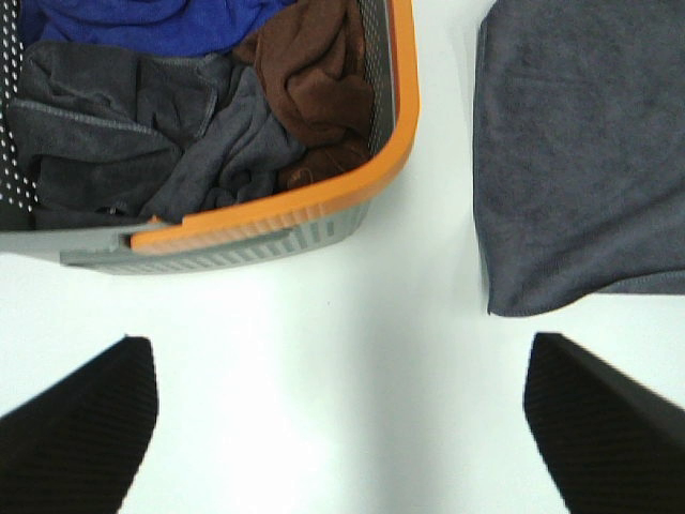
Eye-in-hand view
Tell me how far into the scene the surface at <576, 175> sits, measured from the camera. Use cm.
about 43.8 cm
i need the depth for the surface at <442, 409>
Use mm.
about 402 mm
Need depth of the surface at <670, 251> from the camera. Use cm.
about 42.4 cm
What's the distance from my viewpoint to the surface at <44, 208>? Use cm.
about 36.6 cm
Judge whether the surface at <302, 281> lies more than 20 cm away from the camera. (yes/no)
yes
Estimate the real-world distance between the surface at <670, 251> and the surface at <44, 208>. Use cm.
about 47.0 cm
